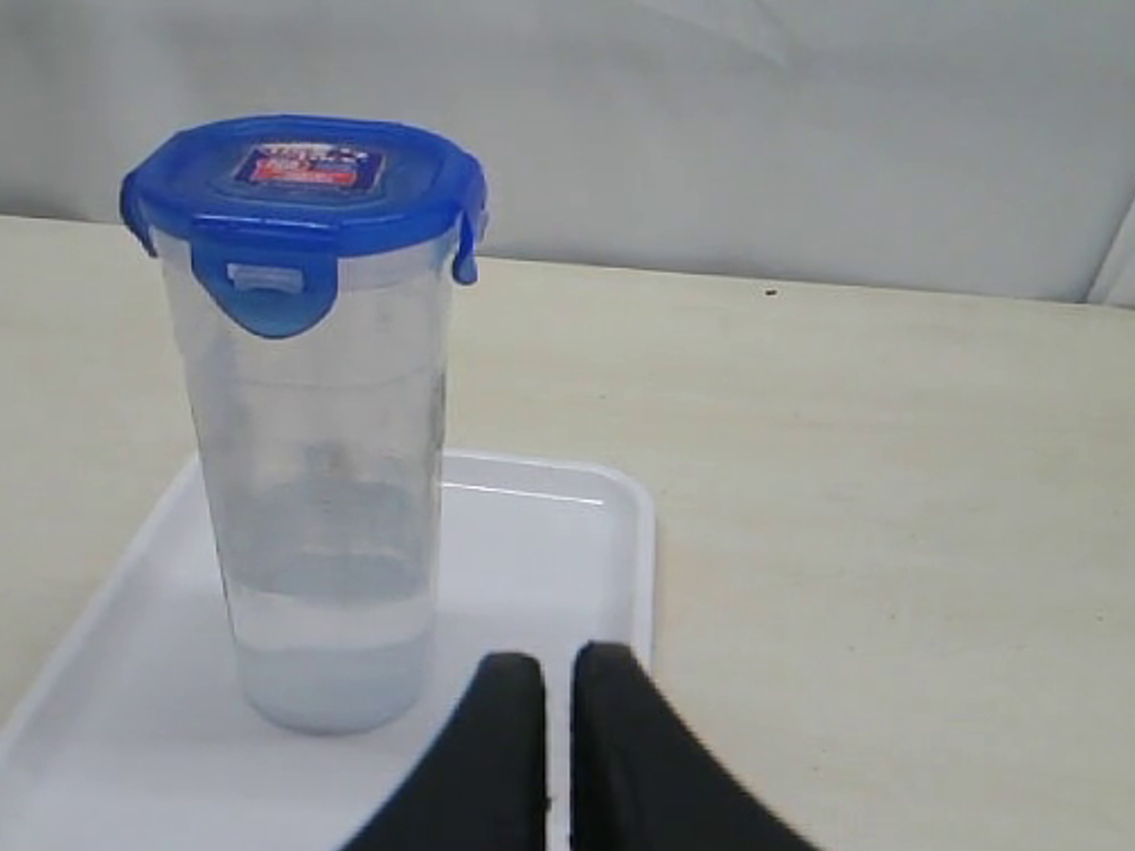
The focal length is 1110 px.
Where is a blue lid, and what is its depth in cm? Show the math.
Location: (287, 190)
Edge pixels: (129, 226), (483, 226)
Apparent size = 483 - 129 = 354 px
Physical size ≈ 8.8 cm
Depth = focal length * physical size / apparent size = 1110 * 8.8 / 354 = 27.6 cm
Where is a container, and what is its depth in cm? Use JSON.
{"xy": [314, 239], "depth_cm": 25.6}
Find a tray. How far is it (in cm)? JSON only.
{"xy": [138, 813], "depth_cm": 34.5}
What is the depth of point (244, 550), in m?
0.329
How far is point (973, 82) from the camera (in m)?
0.634
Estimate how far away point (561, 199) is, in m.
0.702
